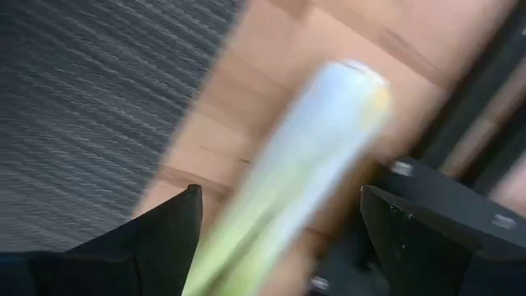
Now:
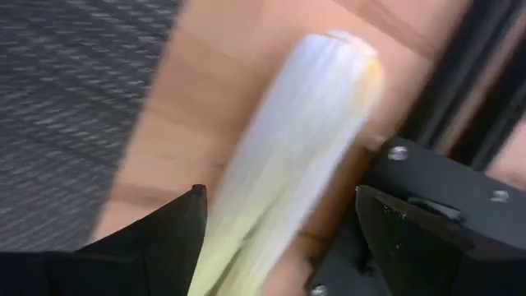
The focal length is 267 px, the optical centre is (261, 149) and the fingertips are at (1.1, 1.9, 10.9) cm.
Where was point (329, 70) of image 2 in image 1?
[342, 94]
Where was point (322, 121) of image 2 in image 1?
[333, 134]
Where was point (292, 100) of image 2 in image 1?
[309, 114]
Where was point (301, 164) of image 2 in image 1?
[312, 168]
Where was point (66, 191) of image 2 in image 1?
[125, 166]
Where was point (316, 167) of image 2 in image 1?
[326, 172]
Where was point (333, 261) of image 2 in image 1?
[335, 257]
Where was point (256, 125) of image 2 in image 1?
[279, 131]
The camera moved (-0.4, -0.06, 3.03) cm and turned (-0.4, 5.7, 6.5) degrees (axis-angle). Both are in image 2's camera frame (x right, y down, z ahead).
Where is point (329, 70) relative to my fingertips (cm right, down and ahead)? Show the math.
Match in image 1: (342, 94)
Lens distortion: small
With the camera's turn undone = (342, 94) rotated by (0.4, -5.7, -6.5) degrees = (307, 86)
Parallax in x = 307 - 329 = -22 px
Pixels from centre = 307 - 261 = 46 px
Depth = (focal length * move right - pixels from centre * move ahead) / parallax = (267 * (-0.4) - 46 * 3.03) / (-22) = (-106.8 - 139.38) / (-22) = -246.18 / (-22) = 11.2 cm
Right of the camera = (x - centre x) * depth / focal length = (329 - 261) * 11.2 / 267 = 2.9 cm
Down from the camera = (y - centre y) * depth / focal length = (70 - 149) * 11.2 / 267 = -3.3 cm
Offset = (right, down, depth) - fingertips = (2.9, -3.3, 11.2) - (1.1, 1.9, 10.9) = (1.8, -5.2, 0.3) cm
Would the fingertips close on that exact spot? no
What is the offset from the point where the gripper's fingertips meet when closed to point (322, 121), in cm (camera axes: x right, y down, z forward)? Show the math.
Match in image 1: (333, 134)
Lens distortion: small
With the camera's turn undone = (333, 134) rotated by (0.4, -5.7, -6.5) degrees = (303, 126)
Parallax in x = 303 - 322 = -19 px
Pixels from centre = 303 - 261 = 42 px
Depth = (focal length * move right - pixels from centre * move ahead) / parallax = (267 * (-0.4) - 42 * 3.03) / (-19) = (-106.8 - 127.26) / (-19) = -234.06 / (-19) = 12.3 cm
Right of the camera = (x - centre x) * depth / focal length = (322 - 261) * 12.3 / 267 = 2.8 cm
Down from the camera = (y - centre y) * depth / focal length = (121 - 149) * 12.3 / 267 = -1.3 cm
Offset = (right, down, depth) - fingertips = (2.8, -1.3, 12.3) - (1.1, 1.9, 10.9) = (1.7, -3.2, 1.4) cm
Would the fingertips close on that exact spot? no
